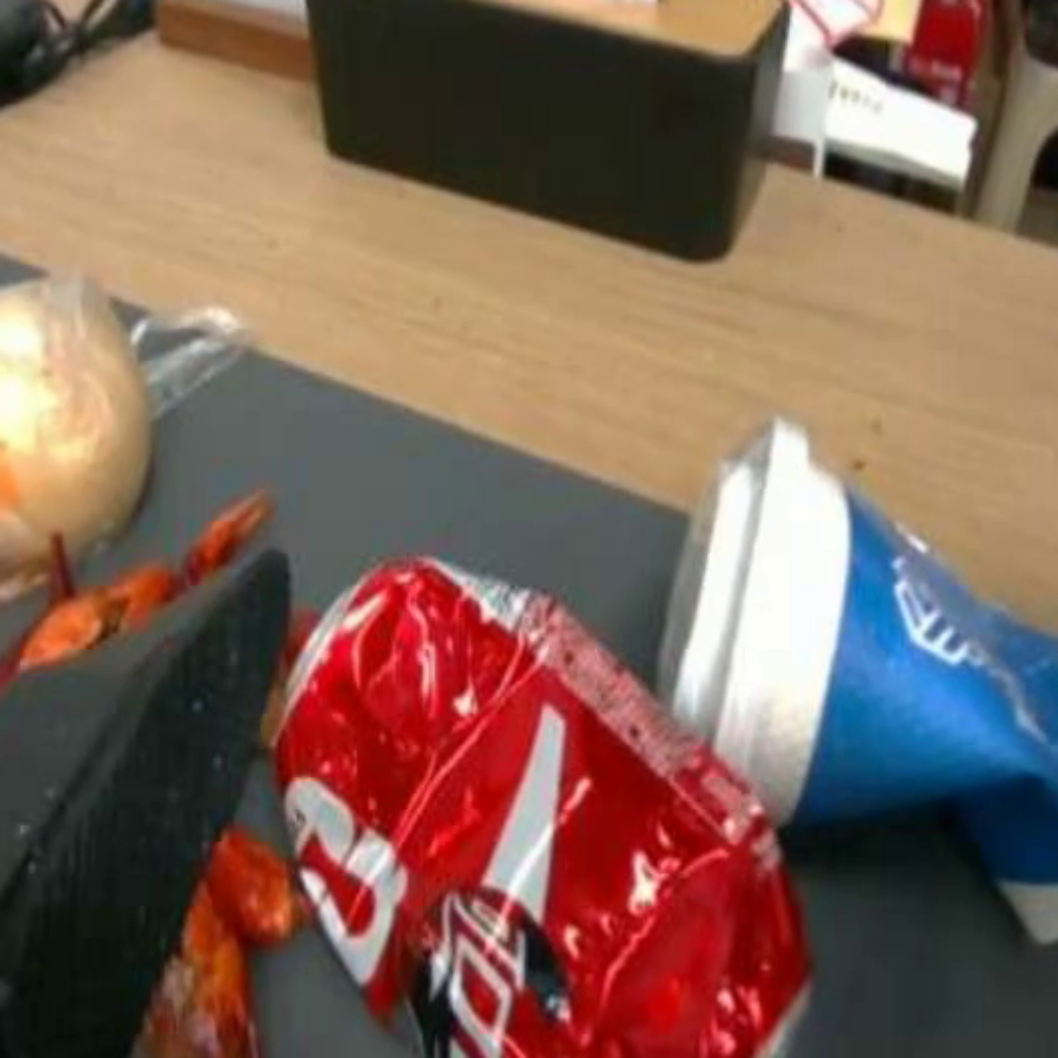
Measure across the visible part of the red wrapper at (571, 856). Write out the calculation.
Physical size ≈ 9.5 cm
Endpoints: (373, 1013), (708, 749)
Apparent size = √((708 - 373)² + (1013 - 749)²) = 427 px
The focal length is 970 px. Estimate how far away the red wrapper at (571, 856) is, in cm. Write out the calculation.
Depth = focal length × physical size / apparent size = 970 × 9.5 / 427 = 21.6 cm
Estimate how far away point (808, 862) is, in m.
0.269
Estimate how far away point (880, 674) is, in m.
0.215
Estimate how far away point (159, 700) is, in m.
0.091
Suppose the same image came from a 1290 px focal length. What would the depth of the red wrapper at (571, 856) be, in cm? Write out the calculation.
Depth = focal length × physical size / apparent size = 1290 × 9.5 / 427 = 28.7 cm
